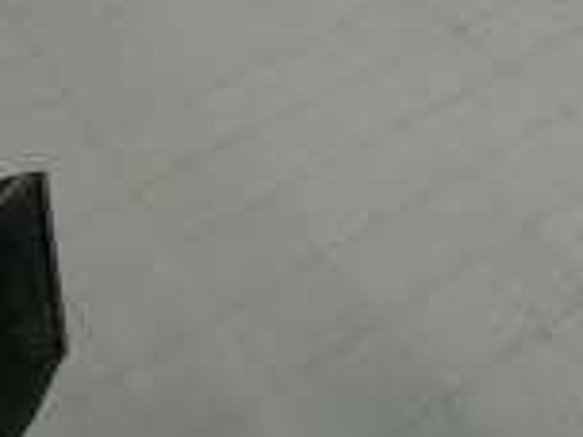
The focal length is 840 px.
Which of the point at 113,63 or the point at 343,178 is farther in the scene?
the point at 113,63

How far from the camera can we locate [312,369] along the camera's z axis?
160 mm

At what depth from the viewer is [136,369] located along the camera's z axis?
0.529 feet

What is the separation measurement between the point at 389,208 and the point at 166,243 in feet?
0.16

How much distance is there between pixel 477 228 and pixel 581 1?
0.09 m

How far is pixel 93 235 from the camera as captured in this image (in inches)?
7.17

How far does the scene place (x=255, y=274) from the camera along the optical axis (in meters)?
0.17

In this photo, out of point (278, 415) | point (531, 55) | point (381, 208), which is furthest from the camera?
point (531, 55)

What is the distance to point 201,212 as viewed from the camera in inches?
7.30

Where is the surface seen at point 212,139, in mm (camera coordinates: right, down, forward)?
(-19, -19, 199)

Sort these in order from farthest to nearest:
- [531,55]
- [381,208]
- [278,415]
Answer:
[531,55], [381,208], [278,415]

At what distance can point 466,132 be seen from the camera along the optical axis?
19.7cm

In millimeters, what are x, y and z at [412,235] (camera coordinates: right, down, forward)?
(26, 4, 179)

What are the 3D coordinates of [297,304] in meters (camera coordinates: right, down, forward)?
(0.001, 0.017, 0.170)

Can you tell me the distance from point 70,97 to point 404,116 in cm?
8.3

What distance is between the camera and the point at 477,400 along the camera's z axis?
0.15 m

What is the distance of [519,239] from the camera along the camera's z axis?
0.18 meters

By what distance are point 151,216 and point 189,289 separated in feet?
0.07

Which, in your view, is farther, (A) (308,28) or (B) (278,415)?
(A) (308,28)

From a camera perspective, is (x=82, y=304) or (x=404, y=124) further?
(x=404, y=124)

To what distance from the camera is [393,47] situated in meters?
0.22
